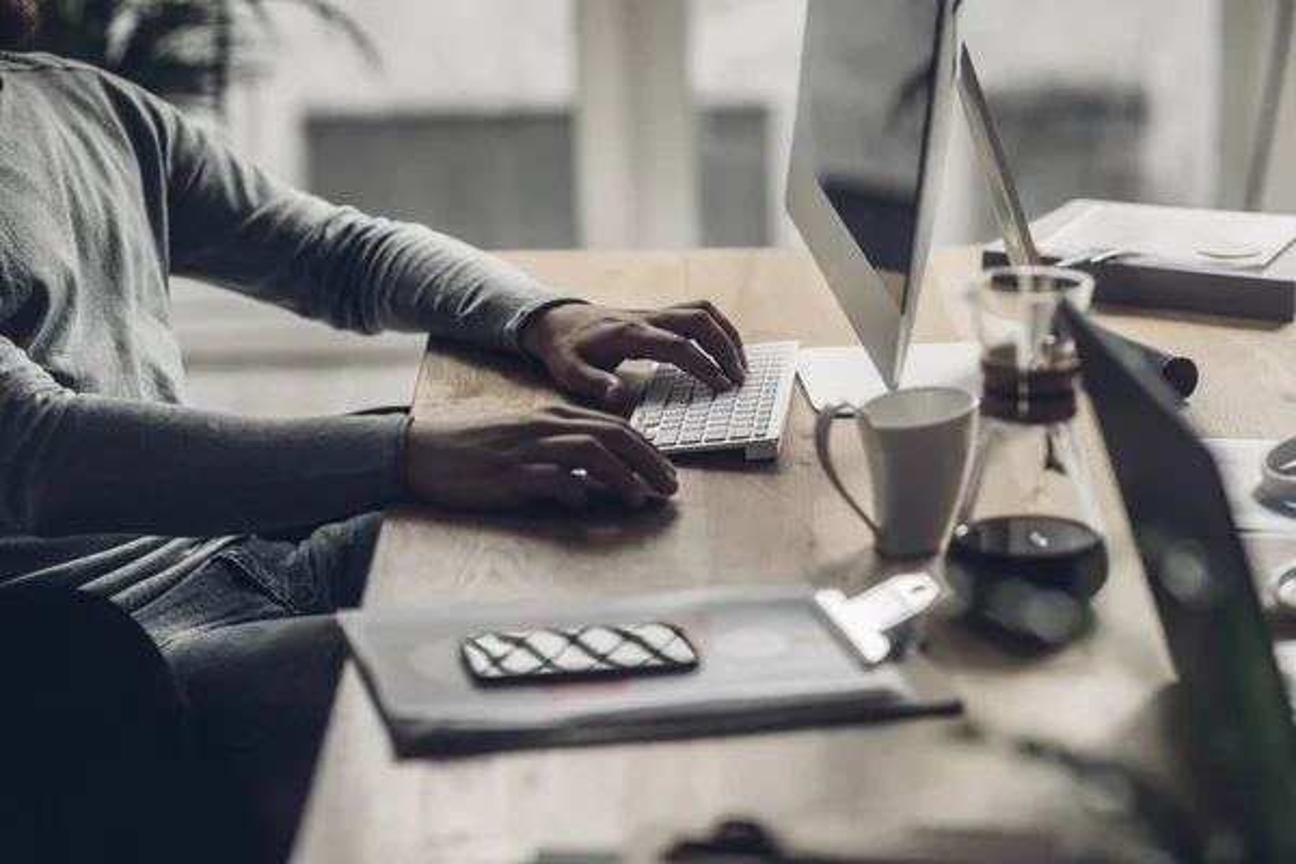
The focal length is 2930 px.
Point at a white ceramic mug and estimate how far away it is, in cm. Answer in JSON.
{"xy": [908, 463], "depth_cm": 180.4}
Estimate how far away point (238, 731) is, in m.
1.94
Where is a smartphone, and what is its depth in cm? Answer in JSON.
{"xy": [577, 653], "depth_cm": 167.3}
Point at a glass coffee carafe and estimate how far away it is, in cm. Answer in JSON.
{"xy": [1029, 467], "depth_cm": 171.5}
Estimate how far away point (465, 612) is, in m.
1.75
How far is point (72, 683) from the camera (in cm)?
185.4
